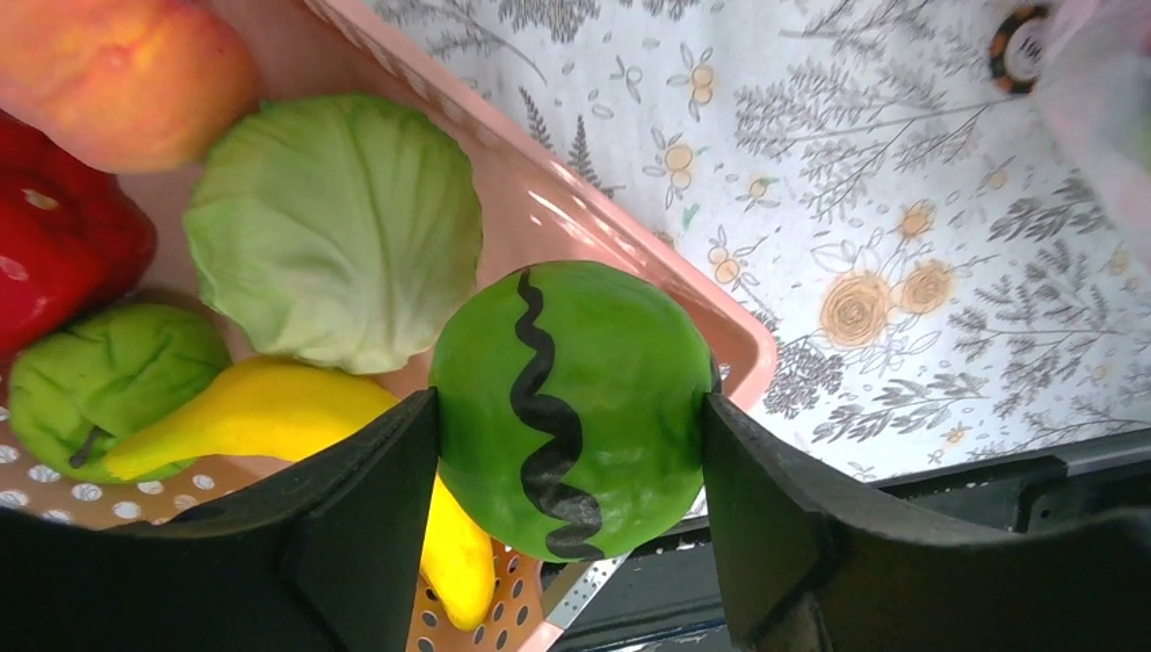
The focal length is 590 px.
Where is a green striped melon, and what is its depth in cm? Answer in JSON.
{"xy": [570, 394], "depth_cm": 12.5}
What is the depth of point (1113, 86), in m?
0.29
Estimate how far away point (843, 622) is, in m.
0.07
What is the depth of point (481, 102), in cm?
17.4
